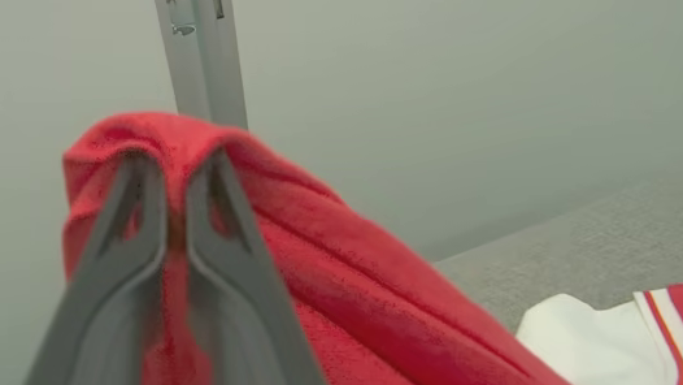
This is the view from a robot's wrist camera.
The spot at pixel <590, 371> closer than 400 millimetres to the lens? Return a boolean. True
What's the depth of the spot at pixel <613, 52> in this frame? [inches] 28 inches.
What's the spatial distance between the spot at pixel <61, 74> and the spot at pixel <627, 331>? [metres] 0.39 metres.
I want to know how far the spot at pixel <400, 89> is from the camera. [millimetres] 608 millimetres.
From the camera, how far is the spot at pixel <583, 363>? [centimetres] 34 centimetres.
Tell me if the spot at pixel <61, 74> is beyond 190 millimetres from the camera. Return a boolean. True
